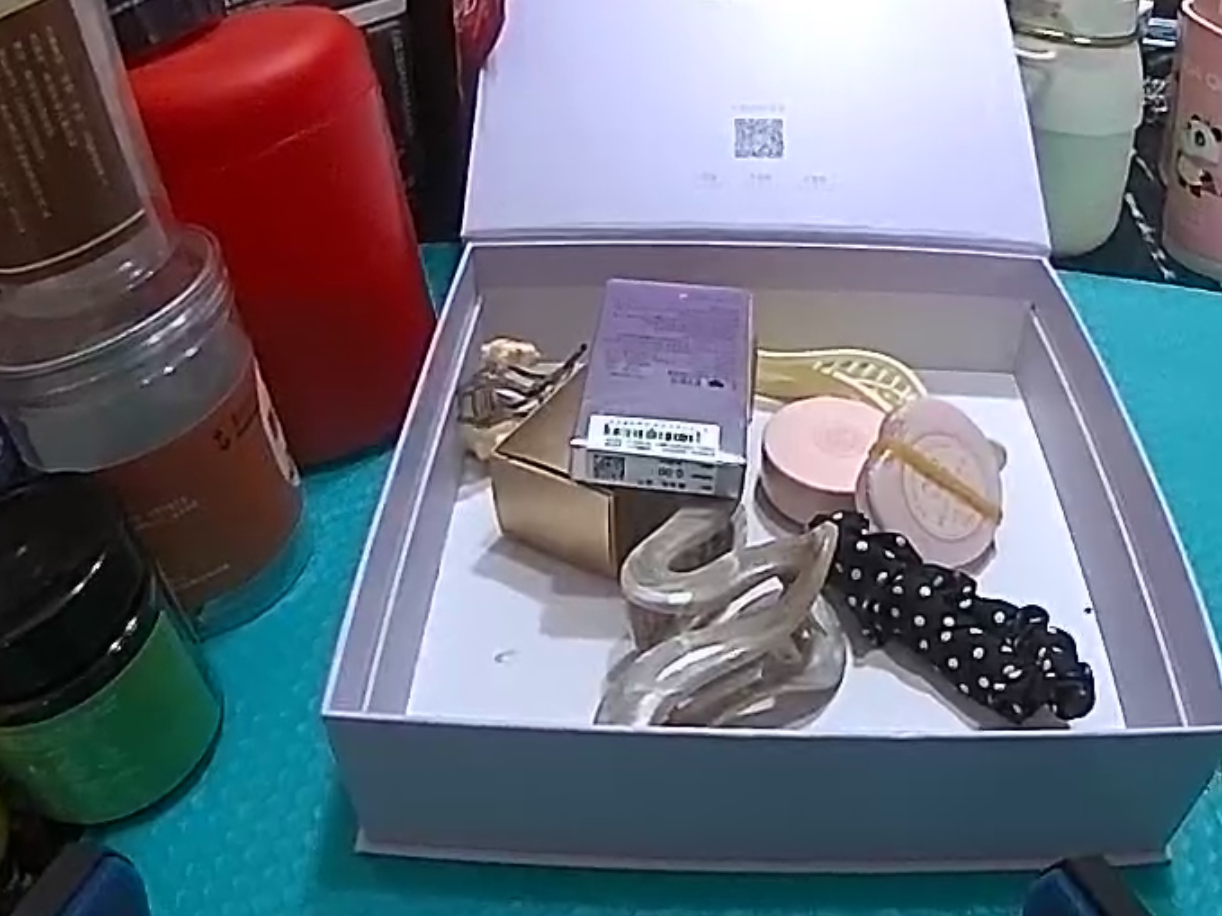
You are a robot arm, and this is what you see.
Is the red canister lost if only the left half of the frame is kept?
No.
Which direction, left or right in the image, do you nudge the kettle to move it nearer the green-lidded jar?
Left.
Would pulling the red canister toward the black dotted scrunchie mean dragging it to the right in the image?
Yes.
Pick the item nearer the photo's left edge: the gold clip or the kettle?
The gold clip.
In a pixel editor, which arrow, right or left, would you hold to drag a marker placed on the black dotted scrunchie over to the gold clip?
Left.
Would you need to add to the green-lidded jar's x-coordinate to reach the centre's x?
Yes.
